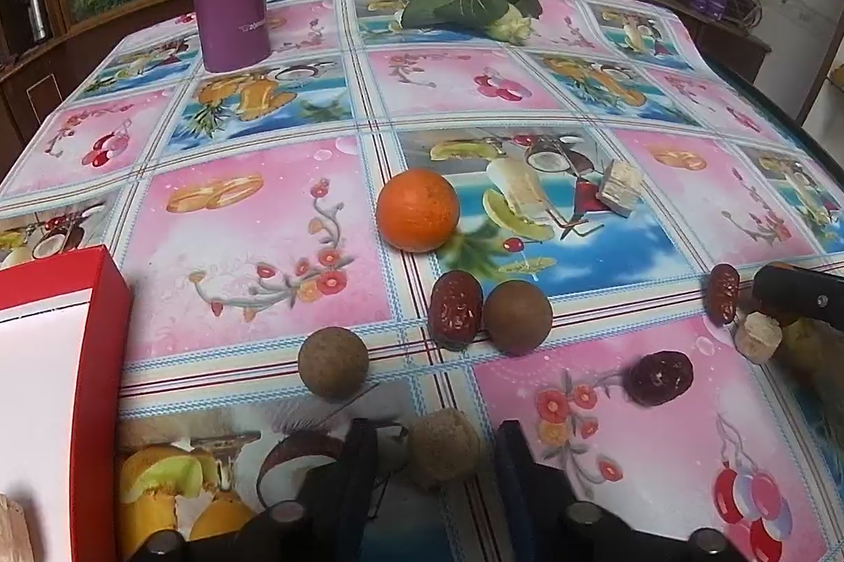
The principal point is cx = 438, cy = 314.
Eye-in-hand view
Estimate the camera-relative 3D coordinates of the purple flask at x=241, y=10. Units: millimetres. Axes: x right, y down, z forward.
[-160, -253, 257]
